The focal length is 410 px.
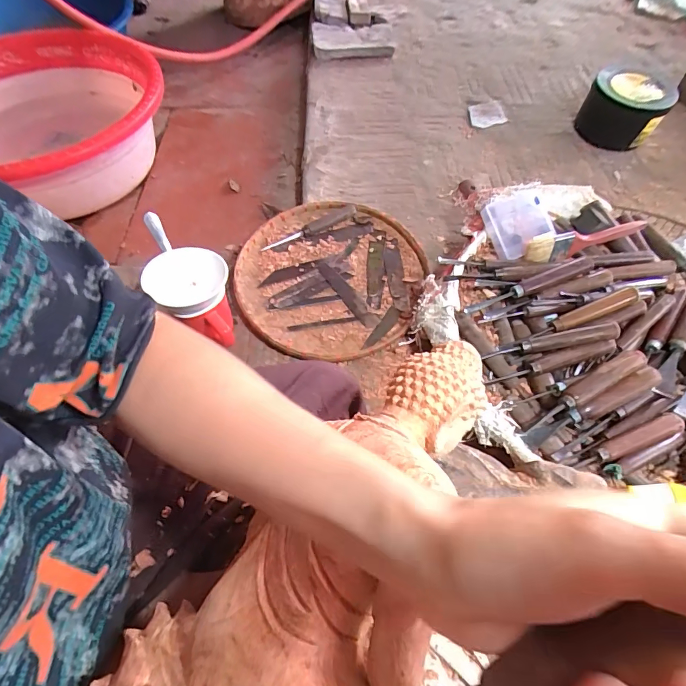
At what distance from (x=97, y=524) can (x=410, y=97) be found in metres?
0.975

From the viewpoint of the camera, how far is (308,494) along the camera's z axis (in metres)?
0.174

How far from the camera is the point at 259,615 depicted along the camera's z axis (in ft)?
0.712

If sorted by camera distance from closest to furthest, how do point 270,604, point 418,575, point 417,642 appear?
point 418,575, point 417,642, point 270,604

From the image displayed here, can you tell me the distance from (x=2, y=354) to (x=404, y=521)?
0.196 m

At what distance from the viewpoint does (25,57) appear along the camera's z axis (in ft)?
2.855

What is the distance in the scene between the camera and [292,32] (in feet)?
3.644

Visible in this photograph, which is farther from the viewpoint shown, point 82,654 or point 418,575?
point 82,654

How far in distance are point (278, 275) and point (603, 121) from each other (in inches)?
25.97

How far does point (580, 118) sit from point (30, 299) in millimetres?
942

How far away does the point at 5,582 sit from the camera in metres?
0.190

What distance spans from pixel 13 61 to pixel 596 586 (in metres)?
1.256

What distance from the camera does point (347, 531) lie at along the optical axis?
0.533 feet

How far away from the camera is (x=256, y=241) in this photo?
68.2 centimetres

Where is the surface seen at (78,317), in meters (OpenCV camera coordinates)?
(-0.140, -0.013, 0.215)

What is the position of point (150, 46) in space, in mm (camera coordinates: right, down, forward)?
(-387, -595, 816)

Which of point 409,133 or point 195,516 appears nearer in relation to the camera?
point 195,516

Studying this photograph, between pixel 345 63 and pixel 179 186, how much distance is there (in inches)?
21.01

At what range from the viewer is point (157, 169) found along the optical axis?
877mm

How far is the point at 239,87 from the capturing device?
1.020m

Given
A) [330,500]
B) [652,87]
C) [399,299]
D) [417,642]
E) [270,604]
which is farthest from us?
[652,87]

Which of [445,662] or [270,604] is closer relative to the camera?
[270,604]

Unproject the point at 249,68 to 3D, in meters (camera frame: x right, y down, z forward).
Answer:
(-0.246, -0.725, 1.072)
